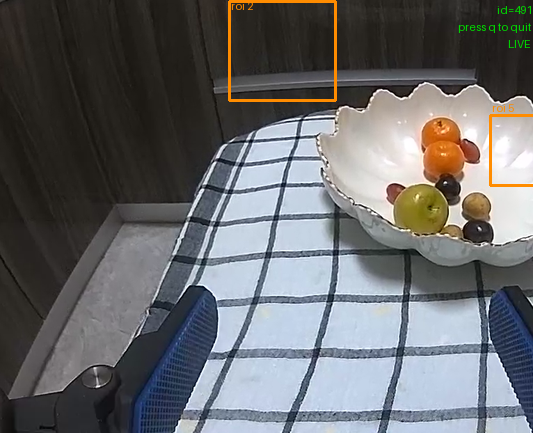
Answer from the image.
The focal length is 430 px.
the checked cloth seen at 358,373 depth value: 27.7 cm
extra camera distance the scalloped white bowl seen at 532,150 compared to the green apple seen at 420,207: 6.7 cm
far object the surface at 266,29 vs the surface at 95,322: the surface at 95,322
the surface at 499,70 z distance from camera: 76.9 cm
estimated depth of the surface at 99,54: 91.8 cm
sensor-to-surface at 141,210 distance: 120.8 cm
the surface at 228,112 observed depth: 95.7 cm
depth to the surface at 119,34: 88.0 cm
